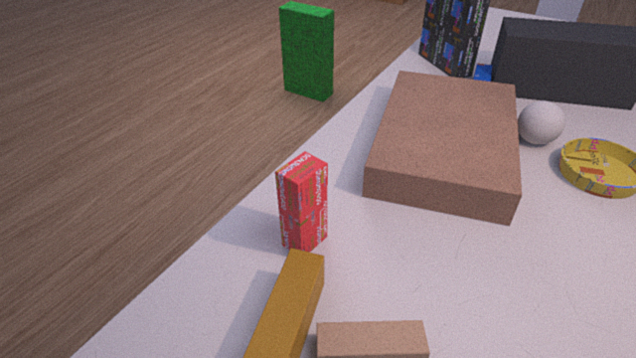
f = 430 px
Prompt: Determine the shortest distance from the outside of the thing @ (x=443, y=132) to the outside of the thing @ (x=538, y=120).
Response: About 7 millimeters.

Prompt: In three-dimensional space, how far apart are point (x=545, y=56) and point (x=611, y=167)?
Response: About 184 millimeters.

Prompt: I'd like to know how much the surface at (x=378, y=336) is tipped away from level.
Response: About 0°.

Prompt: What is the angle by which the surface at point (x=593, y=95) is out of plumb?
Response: About 0°.

